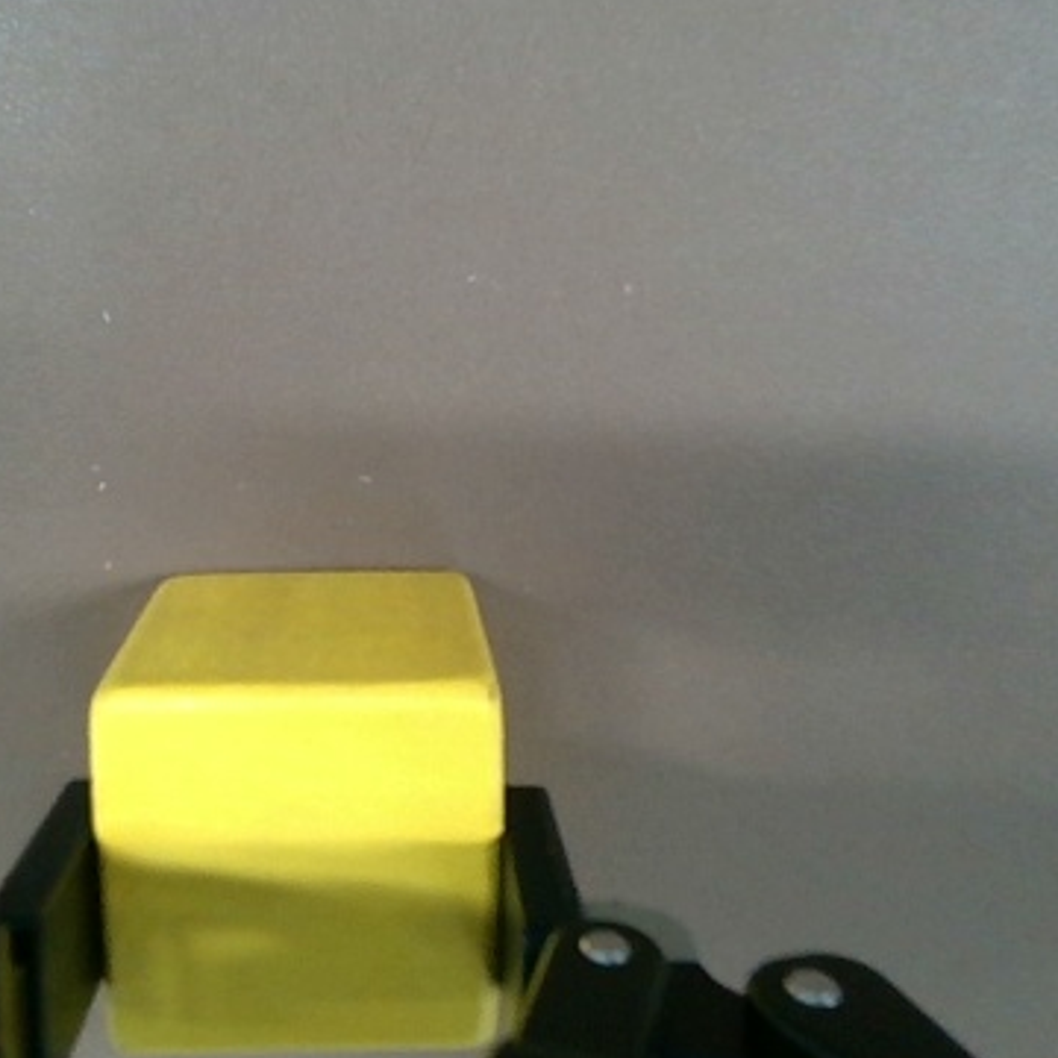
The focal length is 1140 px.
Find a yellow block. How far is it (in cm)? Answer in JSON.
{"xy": [295, 727], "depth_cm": 13.5}
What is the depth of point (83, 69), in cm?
16.7
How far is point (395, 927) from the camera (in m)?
0.14
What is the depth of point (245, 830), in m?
0.14
